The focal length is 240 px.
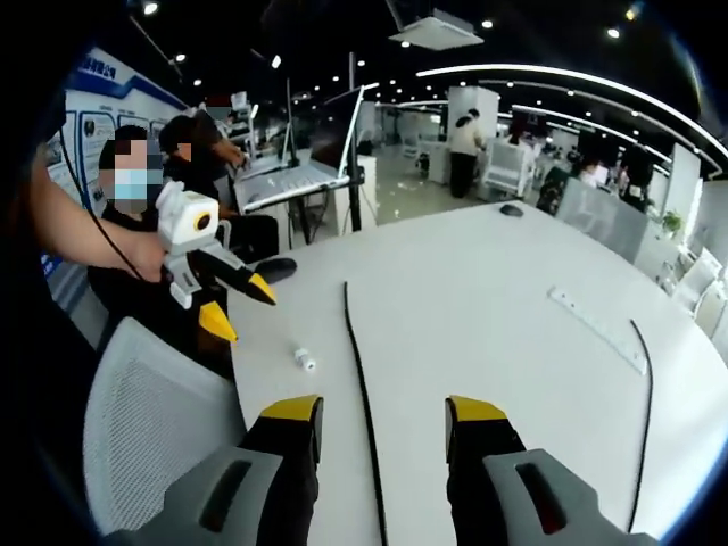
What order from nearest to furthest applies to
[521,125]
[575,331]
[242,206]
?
[575,331] < [242,206] < [521,125]

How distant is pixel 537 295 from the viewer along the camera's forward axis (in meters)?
0.414

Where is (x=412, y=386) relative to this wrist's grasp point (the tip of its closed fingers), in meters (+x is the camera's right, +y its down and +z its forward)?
(0.044, 0.070, 0.157)

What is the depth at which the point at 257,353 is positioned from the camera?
322 mm

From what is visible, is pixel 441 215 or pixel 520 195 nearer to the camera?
pixel 441 215

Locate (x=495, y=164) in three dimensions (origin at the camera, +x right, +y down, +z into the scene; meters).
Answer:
(1.359, -1.326, 2.234)

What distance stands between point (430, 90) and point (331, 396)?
19.419 ft

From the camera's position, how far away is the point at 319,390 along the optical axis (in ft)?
0.912

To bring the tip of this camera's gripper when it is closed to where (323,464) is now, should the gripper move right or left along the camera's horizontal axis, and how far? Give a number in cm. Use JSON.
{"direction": "left", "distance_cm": 5.8}

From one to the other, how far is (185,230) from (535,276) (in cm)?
64.0

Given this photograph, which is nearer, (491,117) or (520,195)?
(520,195)

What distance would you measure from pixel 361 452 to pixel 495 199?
3072 millimetres

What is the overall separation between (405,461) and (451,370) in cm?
13.8

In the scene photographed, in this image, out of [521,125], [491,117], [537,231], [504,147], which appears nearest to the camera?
[537,231]

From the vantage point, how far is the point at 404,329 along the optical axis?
0.363 m

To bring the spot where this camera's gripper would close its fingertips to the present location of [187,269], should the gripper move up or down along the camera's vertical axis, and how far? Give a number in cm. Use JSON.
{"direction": "up", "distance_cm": 7.7}

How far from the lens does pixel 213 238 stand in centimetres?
26.7

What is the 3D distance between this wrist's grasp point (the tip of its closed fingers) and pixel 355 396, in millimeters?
169

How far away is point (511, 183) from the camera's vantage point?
7.134 ft

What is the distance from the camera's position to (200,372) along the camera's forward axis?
26.5cm

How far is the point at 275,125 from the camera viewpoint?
3191mm

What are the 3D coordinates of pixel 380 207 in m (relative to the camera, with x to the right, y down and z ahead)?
(0.074, -0.920, 2.878)

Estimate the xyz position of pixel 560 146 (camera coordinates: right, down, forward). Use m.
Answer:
(2.907, -2.131, 2.465)

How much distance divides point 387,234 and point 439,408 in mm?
466

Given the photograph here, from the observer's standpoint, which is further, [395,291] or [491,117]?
[491,117]

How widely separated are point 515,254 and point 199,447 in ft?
2.420

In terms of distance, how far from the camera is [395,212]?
2729 millimetres
